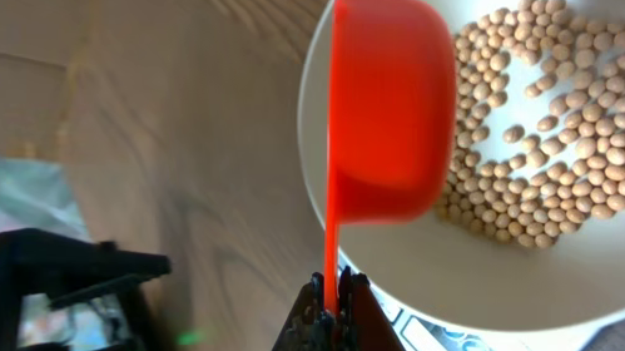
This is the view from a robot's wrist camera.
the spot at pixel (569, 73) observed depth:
174 mm
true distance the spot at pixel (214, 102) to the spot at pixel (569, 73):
357 mm
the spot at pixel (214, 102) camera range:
452 mm
